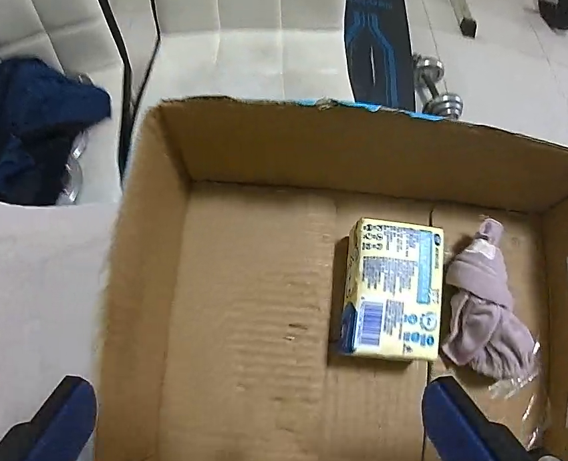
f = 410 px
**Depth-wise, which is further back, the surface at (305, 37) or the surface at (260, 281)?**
The surface at (305, 37).

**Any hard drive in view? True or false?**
False.

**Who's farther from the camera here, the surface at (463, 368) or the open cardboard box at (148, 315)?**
The surface at (463, 368).

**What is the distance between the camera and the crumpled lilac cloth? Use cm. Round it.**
25 centimeters.

